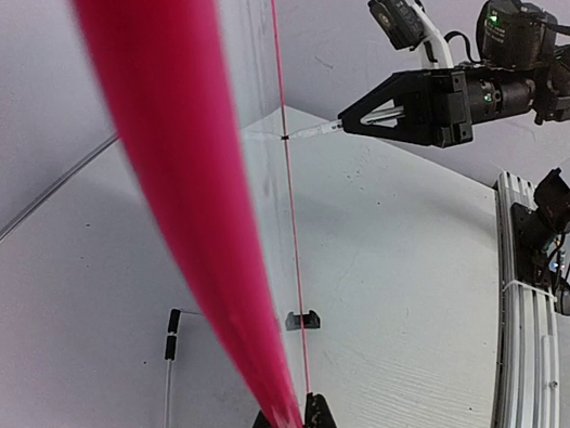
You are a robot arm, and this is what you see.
**Question:** Is the point at column 452, row 282 or is the point at column 483, row 209 the farther one from the camera?
**Answer:** point at column 483, row 209

**Question:** Let me know the depth of the point at column 18, row 327. Use centimetres.
**Answer:** 34.6

**Question:** What's the z-distance of the point at column 536, row 354 from the camera (centimetres)?
**Answer:** 41.4

